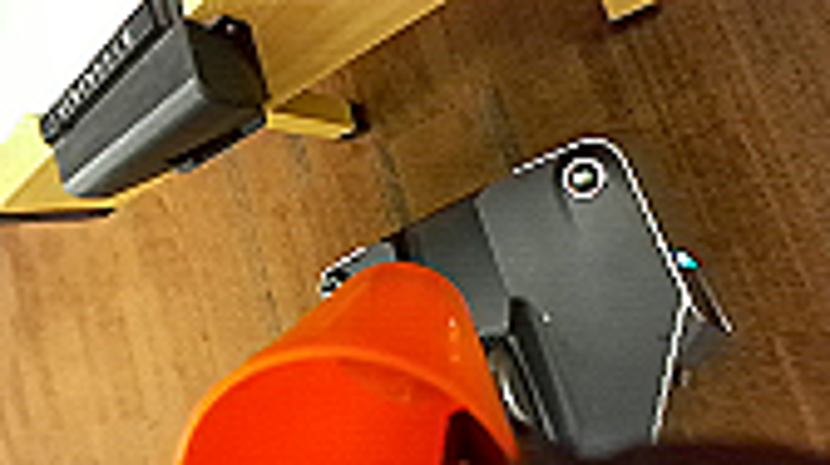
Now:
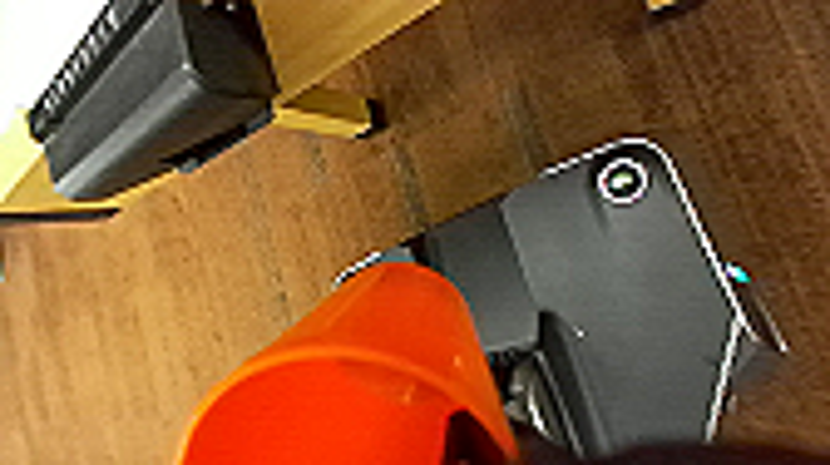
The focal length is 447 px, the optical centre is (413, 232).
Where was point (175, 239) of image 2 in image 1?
[160, 240]
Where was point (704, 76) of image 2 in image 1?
[661, 81]
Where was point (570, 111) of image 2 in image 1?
[541, 113]
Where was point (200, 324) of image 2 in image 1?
[186, 324]
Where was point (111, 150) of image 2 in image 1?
[121, 152]
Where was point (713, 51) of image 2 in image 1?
[668, 58]
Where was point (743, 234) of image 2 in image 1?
[697, 226]
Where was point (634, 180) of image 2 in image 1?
[594, 177]
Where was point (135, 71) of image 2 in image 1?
[146, 86]
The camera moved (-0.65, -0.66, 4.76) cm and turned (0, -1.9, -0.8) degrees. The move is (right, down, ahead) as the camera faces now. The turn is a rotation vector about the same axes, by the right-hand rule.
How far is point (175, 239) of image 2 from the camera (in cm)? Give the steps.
Match in image 1: (160, 240)
Lens distortion: small
With the camera's turn undone = (160, 240) rotated by (0, 1.9, 0.8) degrees = (179, 236)
Shift in x = 179 - 175 = 4 px, too small to triangulate
Depth by eye ≈ 189.1 cm
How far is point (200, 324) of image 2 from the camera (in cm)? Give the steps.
Match in image 1: (186, 324)
Lens distortion: small
With the camera's turn undone = (186, 324) rotated by (0, 1.9, 0.8) degrees = (203, 319)
Shift in y = 319 - 324 = -5 px, too small to triangulate
Depth by eye ≈ 182.1 cm
